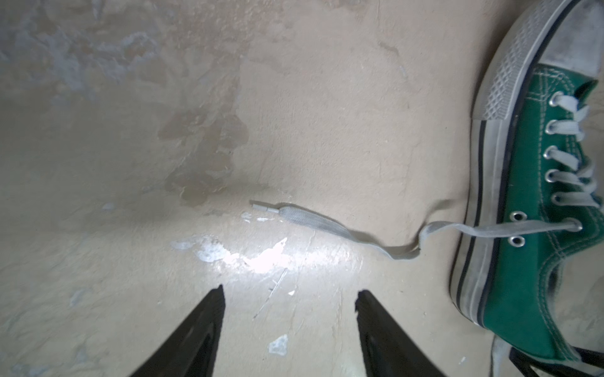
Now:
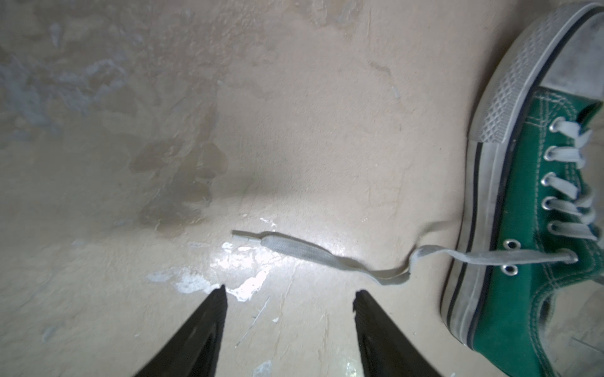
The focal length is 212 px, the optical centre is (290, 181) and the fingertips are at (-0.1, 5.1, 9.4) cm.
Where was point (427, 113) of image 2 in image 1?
[433, 93]
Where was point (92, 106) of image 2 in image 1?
[126, 75]
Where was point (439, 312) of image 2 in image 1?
[448, 292]
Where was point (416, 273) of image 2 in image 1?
[425, 250]
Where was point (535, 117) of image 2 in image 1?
[536, 92]
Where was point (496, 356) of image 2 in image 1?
[506, 329]
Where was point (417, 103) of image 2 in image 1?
[424, 83]
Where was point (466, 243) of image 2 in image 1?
[473, 220]
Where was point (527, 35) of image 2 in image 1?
[524, 18]
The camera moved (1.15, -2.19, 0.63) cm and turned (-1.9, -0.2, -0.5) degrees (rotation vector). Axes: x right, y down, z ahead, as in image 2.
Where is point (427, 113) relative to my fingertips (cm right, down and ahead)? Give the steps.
Match in image 1: (433, 93)
Lens distortion: small
Corrected for the turn = (433, 93) rotated by (1.9, 0.2, 0.5) degrees = (437, 86)
Disparity in y = 86 − 113 = -27 px
Pixels from centre = 86 − 181 = -95 px
Depth = (focal length × move down − pixels from centre × move ahead) ÷ disparity = (212 × (-2.19) − (-95) × 0.63) ÷ (-27) = (-464.28 − (-59.85)) ÷ (-27) = -404.43 ÷ (-27) = 15.0 cm
Right of the camera ≈ 9.8 cm
Down from the camera ≈ -4.5 cm
Offset = (right, down, depth) − fingertips = (9.8, -4.5, 15.0) − (-0.1, 5.1, 9.4) = (9.9, -9.6, 5.6) cm
Between the fingers? no
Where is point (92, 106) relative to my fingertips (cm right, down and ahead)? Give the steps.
Match in image 1: (126, 75)
Lens distortion: small
Corrected for the turn = (126, 75) rotated by (1.9, 0.2, 0.5) degrees = (125, 65)
Disparity in y = 65 − 106 = -41 px
Pixels from centre = 65 − 181 = -116 px
Depth = (focal length × move down − pixels from centre × move ahead) ÷ disparity = (212 × (-2.19) − (-116) × 0.63) ÷ (-41) = (-464.28 − (-73.08)) ÷ (-41) = -391.2 ÷ (-41) = 9.5 cm
Right of the camera ≈ -9.0 cm
Down from the camera ≈ -3.2 cm
Offset = (right, down, depth) − fingertips = (-9.0, -3.2, 9.5) − (-0.1, 5.1, 9.4) = (-8.9, -8.3, 0.1) cm
Between the fingers? no
